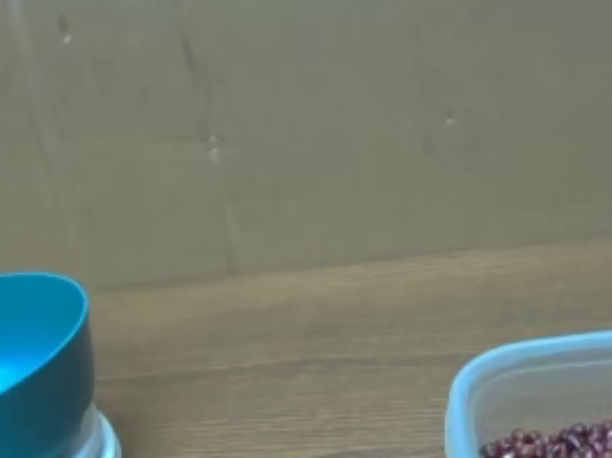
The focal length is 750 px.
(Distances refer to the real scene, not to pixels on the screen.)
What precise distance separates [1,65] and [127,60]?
108 mm

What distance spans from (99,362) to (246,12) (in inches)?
11.25

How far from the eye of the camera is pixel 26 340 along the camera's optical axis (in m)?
0.443

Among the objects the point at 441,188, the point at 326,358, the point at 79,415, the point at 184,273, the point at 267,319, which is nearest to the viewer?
the point at 79,415

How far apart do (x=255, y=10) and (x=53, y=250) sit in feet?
0.924

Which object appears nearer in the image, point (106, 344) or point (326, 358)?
point (326, 358)

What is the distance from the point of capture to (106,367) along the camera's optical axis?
1.765 ft

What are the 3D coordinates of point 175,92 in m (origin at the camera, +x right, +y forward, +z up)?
(-0.105, 0.605, 0.108)

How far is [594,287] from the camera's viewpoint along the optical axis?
527mm

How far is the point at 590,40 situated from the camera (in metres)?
0.553

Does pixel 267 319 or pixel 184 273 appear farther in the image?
pixel 184 273

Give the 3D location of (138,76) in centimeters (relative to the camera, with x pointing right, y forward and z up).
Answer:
(-13.4, 60.5, 12.1)

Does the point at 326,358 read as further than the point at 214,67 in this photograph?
No

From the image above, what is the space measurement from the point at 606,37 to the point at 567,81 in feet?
0.127

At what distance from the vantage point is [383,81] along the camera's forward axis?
582mm

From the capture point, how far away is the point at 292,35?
0.579 metres

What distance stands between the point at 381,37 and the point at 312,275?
7.77 inches

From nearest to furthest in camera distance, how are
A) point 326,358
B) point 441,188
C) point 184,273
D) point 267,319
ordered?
point 326,358, point 267,319, point 441,188, point 184,273

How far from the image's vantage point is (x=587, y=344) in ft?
1.084

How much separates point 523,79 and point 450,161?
81 millimetres

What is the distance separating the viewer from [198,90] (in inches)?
23.71

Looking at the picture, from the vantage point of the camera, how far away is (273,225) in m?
0.634

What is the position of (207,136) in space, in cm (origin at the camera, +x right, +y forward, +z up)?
(-8.1, 61.5, 7.5)
